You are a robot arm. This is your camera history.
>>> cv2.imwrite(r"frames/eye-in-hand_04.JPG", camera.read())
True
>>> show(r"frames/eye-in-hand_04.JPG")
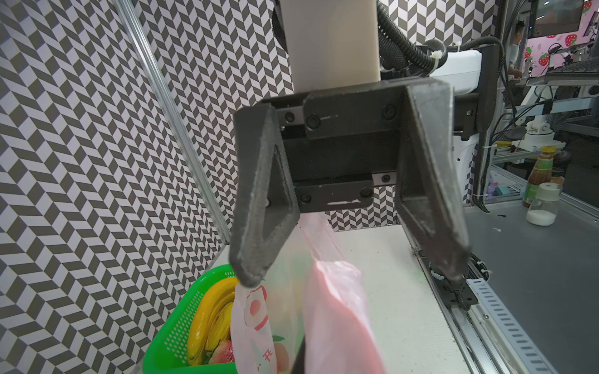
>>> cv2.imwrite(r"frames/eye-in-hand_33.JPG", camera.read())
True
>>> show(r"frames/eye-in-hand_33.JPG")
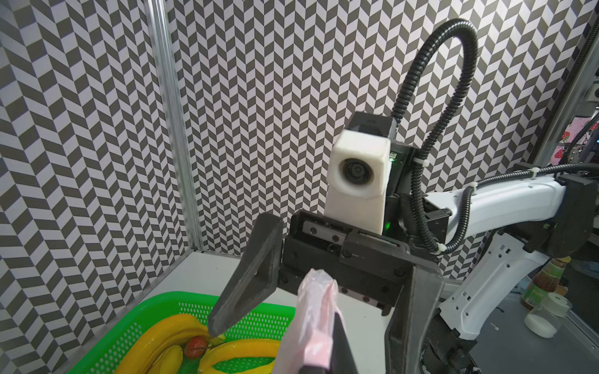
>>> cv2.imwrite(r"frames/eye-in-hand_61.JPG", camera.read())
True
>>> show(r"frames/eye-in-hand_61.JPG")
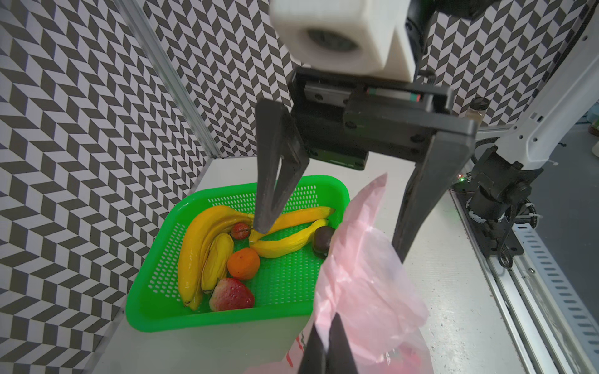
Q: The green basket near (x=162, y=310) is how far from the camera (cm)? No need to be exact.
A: Its depth is about 35 cm.
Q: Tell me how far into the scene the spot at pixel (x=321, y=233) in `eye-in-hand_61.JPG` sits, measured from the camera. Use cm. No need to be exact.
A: About 41 cm.
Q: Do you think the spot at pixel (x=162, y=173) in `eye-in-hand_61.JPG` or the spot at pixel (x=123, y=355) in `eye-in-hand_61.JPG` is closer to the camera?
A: Should be the spot at pixel (x=123, y=355) in `eye-in-hand_61.JPG`.
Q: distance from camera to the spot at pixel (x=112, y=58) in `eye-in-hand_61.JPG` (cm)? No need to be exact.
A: Around 43 cm.
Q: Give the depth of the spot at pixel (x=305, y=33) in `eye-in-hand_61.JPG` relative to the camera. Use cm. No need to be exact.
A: That's 6 cm.
